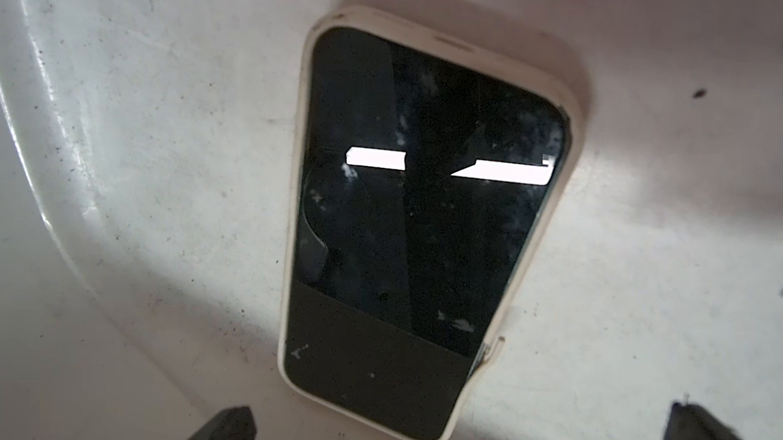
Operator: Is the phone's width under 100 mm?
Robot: yes
